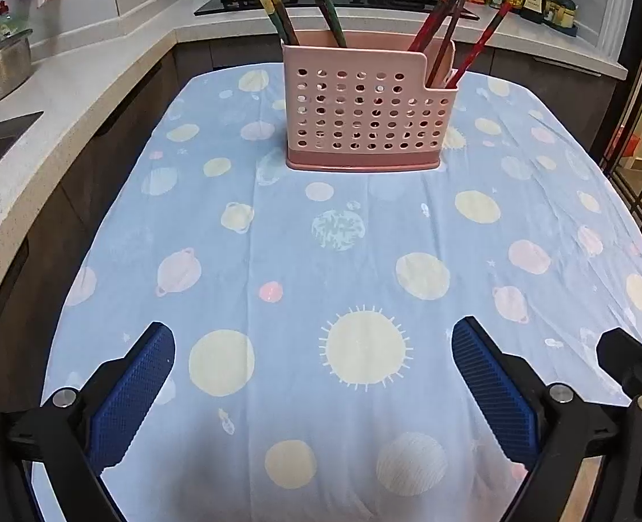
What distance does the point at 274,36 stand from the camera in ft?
2.222

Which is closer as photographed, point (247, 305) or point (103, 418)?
point (103, 418)

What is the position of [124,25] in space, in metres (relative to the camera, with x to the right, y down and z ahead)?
(-0.474, -0.550, 0.606)

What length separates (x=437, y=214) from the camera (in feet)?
1.144

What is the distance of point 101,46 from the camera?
596mm

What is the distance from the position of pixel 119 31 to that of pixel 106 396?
893 mm

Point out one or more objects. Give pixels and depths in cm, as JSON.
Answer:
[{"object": "planet-print blue tablecloth", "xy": [338, 261], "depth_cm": 31.1}, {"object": "pink perforated plastic utensil basket", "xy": [367, 112], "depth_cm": 33.0}]

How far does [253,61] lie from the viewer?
728 mm

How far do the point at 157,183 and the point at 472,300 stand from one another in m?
0.353

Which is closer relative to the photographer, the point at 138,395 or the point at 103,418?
the point at 103,418

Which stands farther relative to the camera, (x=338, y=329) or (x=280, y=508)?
(x=338, y=329)

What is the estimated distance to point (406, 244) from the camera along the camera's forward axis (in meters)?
0.323

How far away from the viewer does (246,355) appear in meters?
0.256

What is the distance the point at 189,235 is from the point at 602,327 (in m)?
0.419

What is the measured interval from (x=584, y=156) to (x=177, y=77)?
87.7cm

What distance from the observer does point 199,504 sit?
7.25 inches

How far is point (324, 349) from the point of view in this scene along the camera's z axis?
10.27 inches

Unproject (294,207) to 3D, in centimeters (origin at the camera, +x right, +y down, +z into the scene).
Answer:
(-2.7, -5.3, 34.9)
